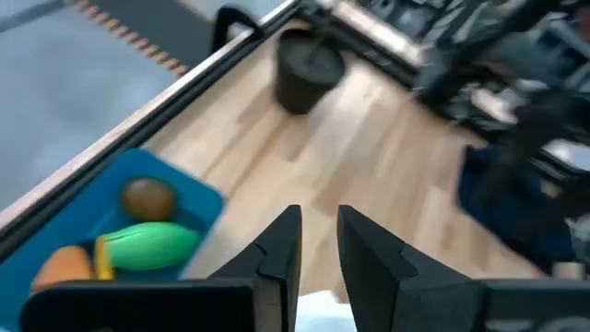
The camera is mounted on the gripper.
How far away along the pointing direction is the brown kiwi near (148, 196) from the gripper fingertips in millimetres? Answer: 198
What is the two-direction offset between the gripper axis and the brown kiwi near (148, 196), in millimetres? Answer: 173 left / 85 down
